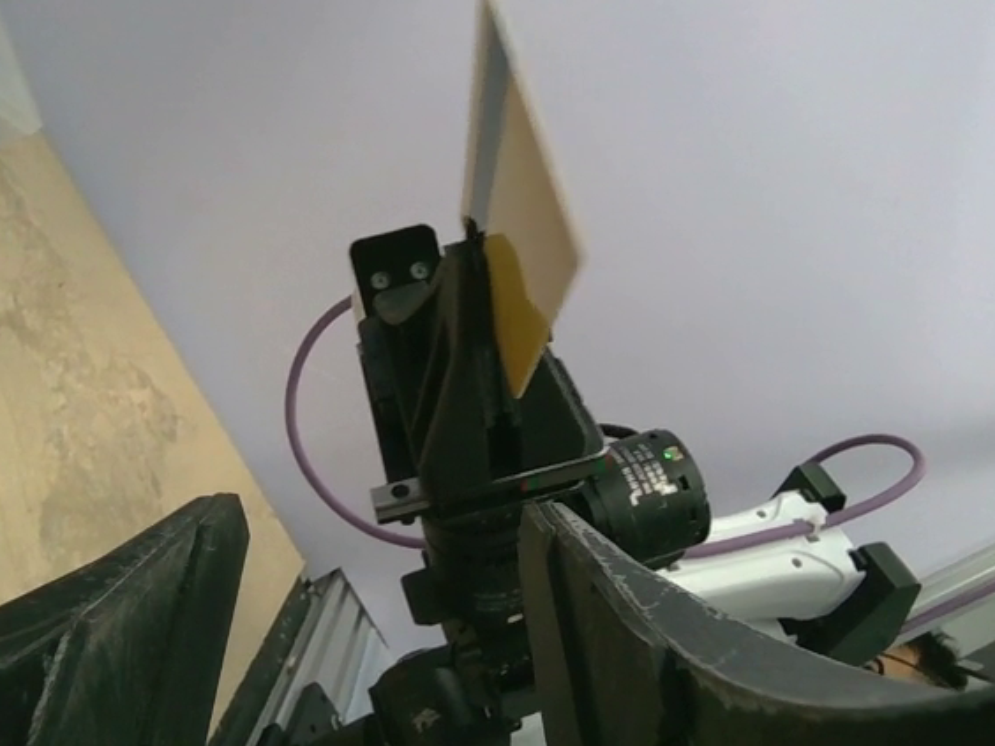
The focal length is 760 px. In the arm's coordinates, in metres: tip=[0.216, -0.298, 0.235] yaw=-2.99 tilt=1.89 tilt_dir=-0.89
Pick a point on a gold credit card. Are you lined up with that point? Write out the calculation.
Gold credit card: pixel (514, 203)
Going straight down, the gripper lands: left of the picture
Gap right in the picture ≈ -0.035 m, ignoring height (the point only appears right of the landing spot because of the viewpoint)
Gap up in the picture ≈ 0.014 m
Picture right, in the arm's axes = (cos(yaw), sin(yaw)) = (cos(-2.99), sin(-2.99)) = (-0.989, -0.151)
Picture up, in the arm's axes = (-sin(yaw), cos(yaw)) = (0.151, -0.989)
Move = gap right × picture right + gap up × picture up = -0.035 × (-0.989, -0.151) + 0.014 × (0.151, -0.989) = (0.037, -0.009) m
Target = tip + move = (0.216, -0.298) + (0.037, -0.009) = (0.253, -0.307) m
Length of the move = √(0.037² + (-0.009)²) = 0.038 m
Lined up (within 0.02 m)? 0.038 ≥ 0.02, so no
